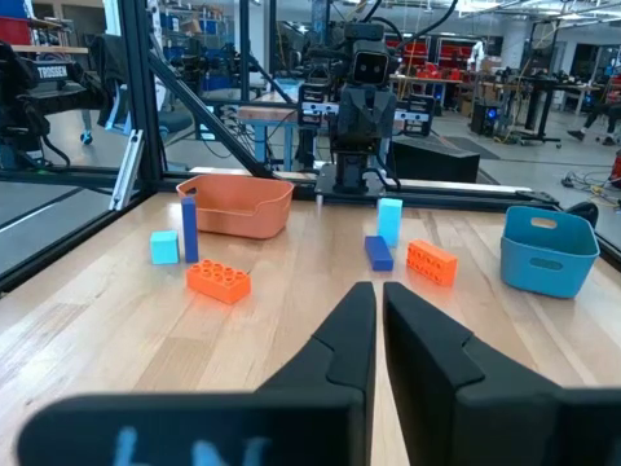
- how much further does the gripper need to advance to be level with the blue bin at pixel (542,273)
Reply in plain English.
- Along the gripper's pointing direction, the blue bin at pixel (542,273) lies ahead of the fingertips by 12.7in.
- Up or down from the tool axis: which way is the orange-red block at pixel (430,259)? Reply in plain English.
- For pointing at the orange-red block at pixel (430,259), the required vertical shift in the gripper's frame is down.
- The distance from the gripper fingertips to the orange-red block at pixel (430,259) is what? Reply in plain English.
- Straight-line range from the fingertips to the orange-red block at pixel (430,259): 15.4in.
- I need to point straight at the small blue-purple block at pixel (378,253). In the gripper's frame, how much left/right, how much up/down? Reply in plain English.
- In gripper coordinates, pointing the fingers straight at the small blue-purple block at pixel (378,253) calls for a shift of 1.3in right and 6.3in down.
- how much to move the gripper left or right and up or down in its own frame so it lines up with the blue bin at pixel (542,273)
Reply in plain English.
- In the gripper's own frame, pointing the fingers straight at the blue bin at pixel (542,273) calls for a shift of 8.3in right and 6.1in down.
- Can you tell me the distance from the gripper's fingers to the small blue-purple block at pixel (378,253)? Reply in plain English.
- Distance from the fingertips to the small blue-purple block at pixel (378,253): 16.7in.
